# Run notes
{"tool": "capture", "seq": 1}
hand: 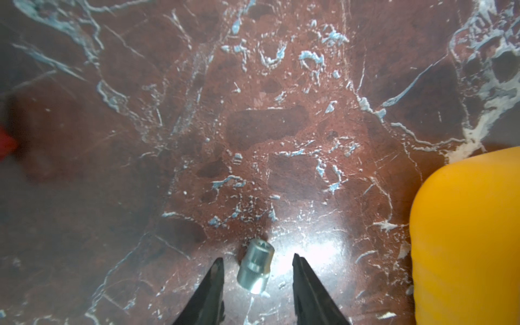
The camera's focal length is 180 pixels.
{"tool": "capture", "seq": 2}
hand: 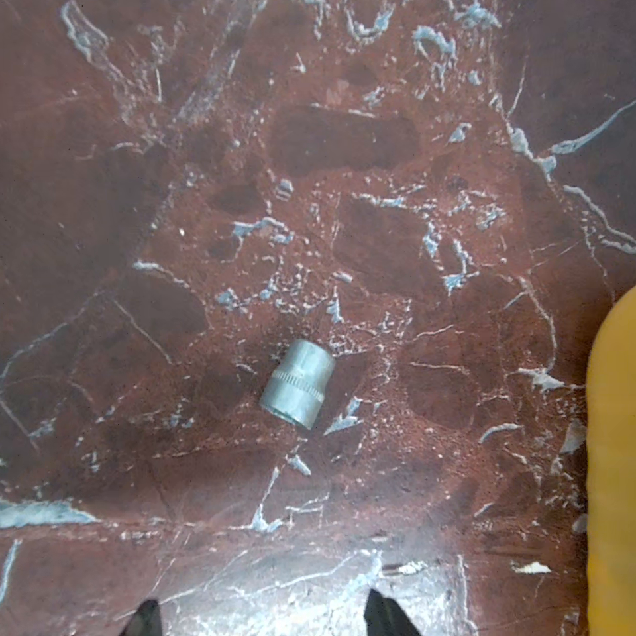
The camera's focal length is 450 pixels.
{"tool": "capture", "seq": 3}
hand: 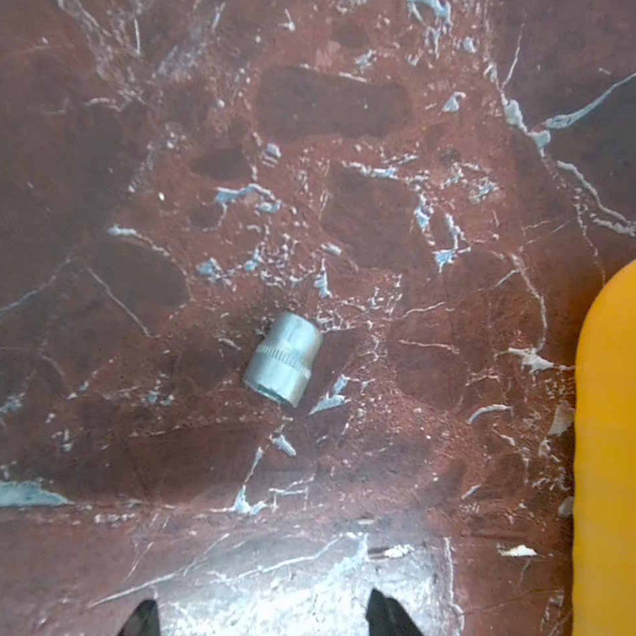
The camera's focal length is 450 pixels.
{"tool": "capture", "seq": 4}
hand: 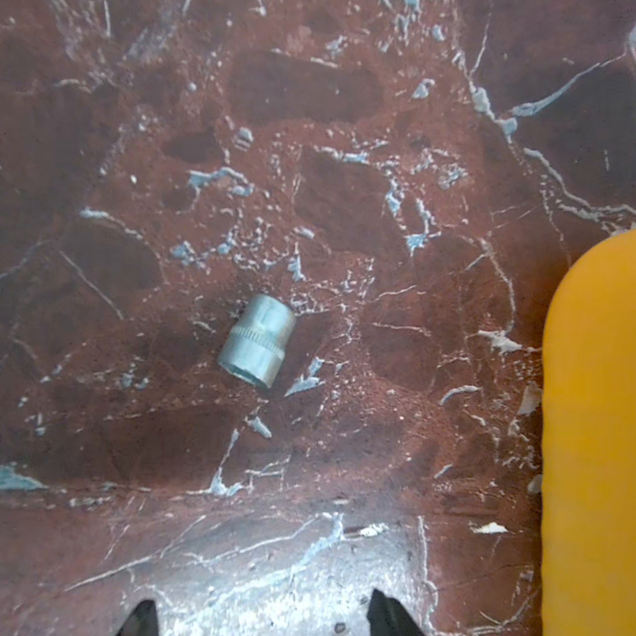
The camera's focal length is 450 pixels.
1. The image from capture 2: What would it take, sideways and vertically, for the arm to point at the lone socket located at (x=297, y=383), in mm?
9 millimetres right; 22 millimetres up
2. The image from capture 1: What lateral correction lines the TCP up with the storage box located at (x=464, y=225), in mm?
103 millimetres right
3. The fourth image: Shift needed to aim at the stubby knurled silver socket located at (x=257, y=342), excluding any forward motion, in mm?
3 millimetres left; 35 millimetres up
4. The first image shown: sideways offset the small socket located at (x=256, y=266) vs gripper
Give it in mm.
2 millimetres left
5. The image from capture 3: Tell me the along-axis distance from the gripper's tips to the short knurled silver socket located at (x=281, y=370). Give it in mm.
52 millimetres
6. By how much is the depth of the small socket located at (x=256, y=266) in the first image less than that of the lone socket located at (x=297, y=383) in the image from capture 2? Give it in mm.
31 millimetres
